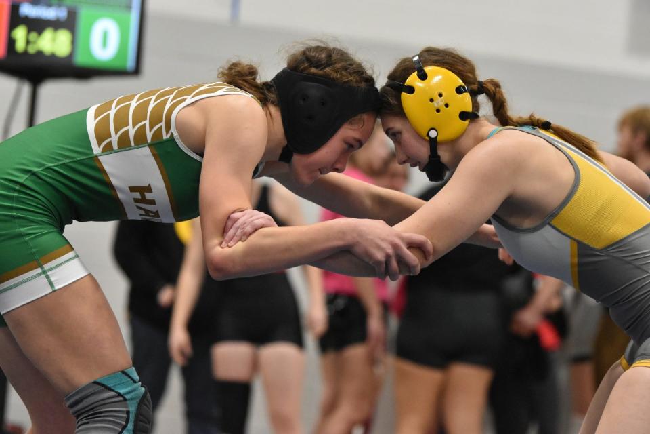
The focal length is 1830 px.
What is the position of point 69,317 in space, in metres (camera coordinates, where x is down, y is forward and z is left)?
(0.25, 4.49, 0.63)

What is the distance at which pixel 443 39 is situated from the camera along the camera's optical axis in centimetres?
1448

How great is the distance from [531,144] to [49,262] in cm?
123

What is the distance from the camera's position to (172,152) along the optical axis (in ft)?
15.2

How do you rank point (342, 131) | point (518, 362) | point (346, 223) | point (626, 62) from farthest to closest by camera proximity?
1. point (626, 62)
2. point (518, 362)
3. point (342, 131)
4. point (346, 223)

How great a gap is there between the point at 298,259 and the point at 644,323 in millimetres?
946

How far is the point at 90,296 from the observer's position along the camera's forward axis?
457 cm

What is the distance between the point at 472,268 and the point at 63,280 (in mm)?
4566

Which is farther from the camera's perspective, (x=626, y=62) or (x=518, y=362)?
(x=626, y=62)

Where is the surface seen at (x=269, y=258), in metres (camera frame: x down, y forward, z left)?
(0.10, 4.26, 0.13)

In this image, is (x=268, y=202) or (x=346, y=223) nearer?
(x=346, y=223)

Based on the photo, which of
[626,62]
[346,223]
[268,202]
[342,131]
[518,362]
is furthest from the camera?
[626,62]

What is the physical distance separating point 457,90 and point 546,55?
1006 centimetres

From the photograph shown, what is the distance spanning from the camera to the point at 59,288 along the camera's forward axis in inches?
177

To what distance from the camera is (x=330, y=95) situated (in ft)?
16.6

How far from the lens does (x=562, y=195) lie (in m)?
4.50

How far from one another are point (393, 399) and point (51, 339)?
9133 mm

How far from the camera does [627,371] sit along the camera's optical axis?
4.35m

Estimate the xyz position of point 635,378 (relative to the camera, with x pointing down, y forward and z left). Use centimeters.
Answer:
(38, 428, -73)

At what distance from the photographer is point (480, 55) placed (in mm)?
14383

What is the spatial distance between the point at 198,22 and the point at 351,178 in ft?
24.6

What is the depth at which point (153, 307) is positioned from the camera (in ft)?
32.4
